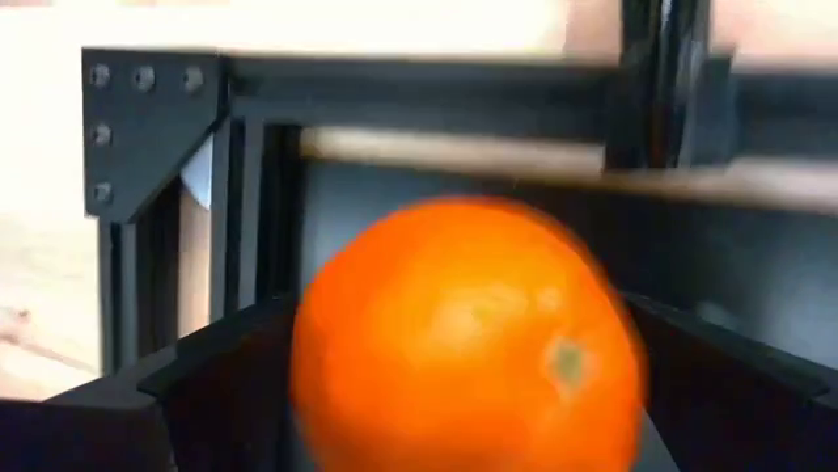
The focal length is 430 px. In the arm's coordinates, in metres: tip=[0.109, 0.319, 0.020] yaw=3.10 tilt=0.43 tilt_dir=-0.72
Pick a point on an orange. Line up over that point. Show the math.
Orange: pixel (466, 333)
Where the gripper would land: (460, 313)
Error right in the picture: about 0.009 m
Error up in the picture: about 0.004 m
Picture right, in the arm's axes = (cos(yaw), sin(yaw)) = (cos(3.10), sin(3.10)) = (-0.999, 0.042)
Picture up, in the arm's axes = (-sin(yaw), cos(yaw)) = (-0.042, -0.999)
Move = error right * picture right + error up * picture up = 0.009 * (-0.999, 0.042) + 0.004 * (-0.042, -0.999) = (-0.009, -0.004) m
Goal = tip + move = (0.109, 0.319) + (-0.009, -0.004) = (0.100, 0.315) m
Length of the move = sqrt((-0.009)^2 + (-0.004)^2) = 0.010 m
Lined up before the move (within 0.02 m)? 0.010 < 0.02, so yes
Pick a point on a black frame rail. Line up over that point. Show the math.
Black frame rail: pixel (432, 91)
Where the gripper would land: (460, 313)
Error right in the picture: about -0.008 m
Error up in the picture: about 0.058 m
Picture right, in the arm's axes = (cos(yaw), sin(yaw)) = (cos(3.10), sin(3.10)) = (-0.999, 0.042)
Picture up, in the arm's axes = (-sin(yaw), cos(yaw)) = (-0.042, -0.999)
Move = error right * picture right + error up * picture up = -0.008 * (-0.999, 0.042) + 0.058 * (-0.042, -0.999) = (0.006, -0.058) m
Goal = tip + move = (0.109, 0.319) + (0.006, -0.058) = (0.115, 0.261) m
Length of the move = sqrt(0.006^2 + (-0.058)^2) = 0.058 m
Lined up before the move (within 0.02 m)? 0.058 >= 0.02, so no
